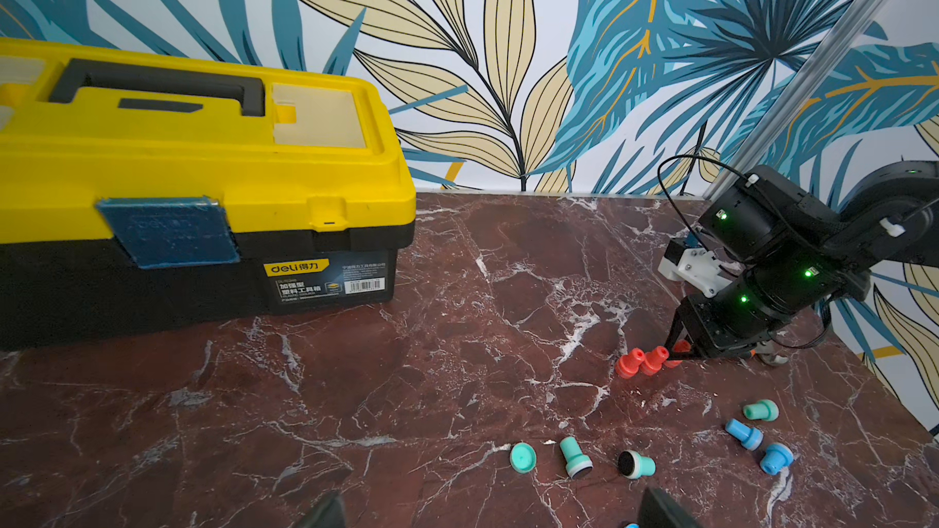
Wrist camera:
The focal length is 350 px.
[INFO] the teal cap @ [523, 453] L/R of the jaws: Right.
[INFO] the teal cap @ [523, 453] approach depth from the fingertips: 192 millimeters.
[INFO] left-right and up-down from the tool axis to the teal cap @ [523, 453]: 31 millimeters right, 199 millimeters down.
